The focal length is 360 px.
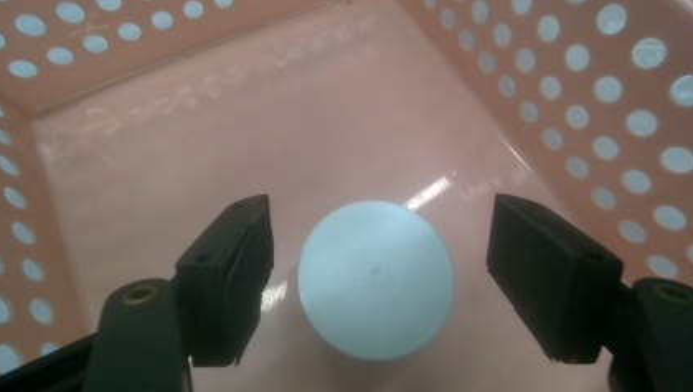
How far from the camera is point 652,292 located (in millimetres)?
61

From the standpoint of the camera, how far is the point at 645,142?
0.379 feet

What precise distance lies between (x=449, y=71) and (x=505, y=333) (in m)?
0.126

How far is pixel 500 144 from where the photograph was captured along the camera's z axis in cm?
16.9

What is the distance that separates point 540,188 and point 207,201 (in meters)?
0.149

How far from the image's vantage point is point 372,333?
8.6cm

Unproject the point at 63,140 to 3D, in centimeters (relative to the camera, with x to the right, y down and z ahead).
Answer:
(-13.0, -2.5, 16.3)

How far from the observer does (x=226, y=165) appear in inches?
6.38

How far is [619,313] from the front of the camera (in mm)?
64

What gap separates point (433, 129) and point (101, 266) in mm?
156

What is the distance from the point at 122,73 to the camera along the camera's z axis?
0.173 metres

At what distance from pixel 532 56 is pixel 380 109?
0.068 m

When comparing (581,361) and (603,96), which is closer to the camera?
(581,361)

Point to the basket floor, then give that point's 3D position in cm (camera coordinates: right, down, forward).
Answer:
(246, 122), at (-4.7, -3.5, 17.0)

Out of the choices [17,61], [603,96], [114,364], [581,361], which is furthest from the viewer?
[17,61]

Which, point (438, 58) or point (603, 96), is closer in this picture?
point (603, 96)

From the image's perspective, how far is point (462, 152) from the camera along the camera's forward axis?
0.168m

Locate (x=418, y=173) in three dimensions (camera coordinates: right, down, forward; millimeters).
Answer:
(33, -10, 164)
